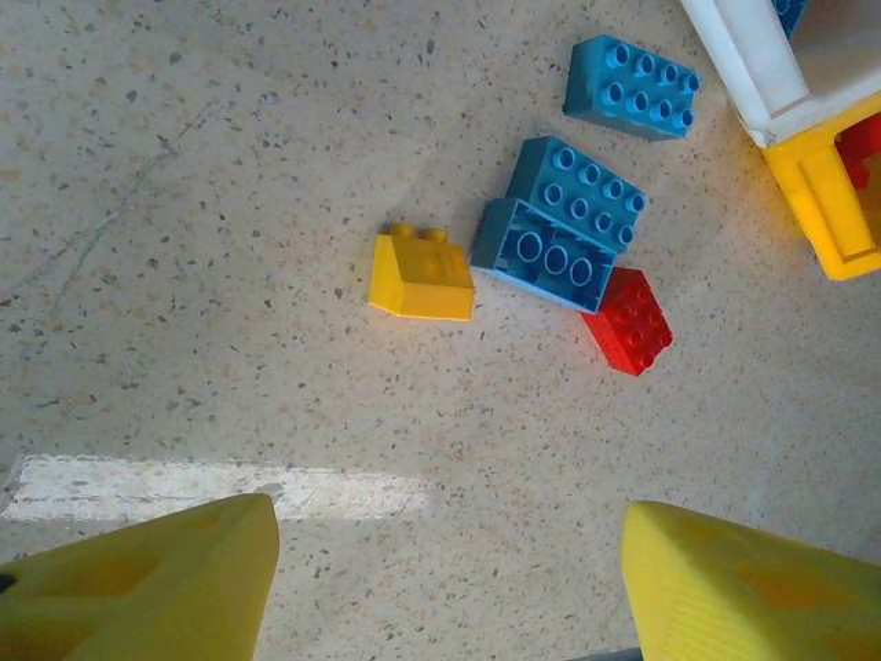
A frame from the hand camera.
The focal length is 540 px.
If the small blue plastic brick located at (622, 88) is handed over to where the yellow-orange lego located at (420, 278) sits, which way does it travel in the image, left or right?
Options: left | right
left
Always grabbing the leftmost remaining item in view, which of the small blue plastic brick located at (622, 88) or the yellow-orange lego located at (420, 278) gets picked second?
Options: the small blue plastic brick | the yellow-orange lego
the small blue plastic brick
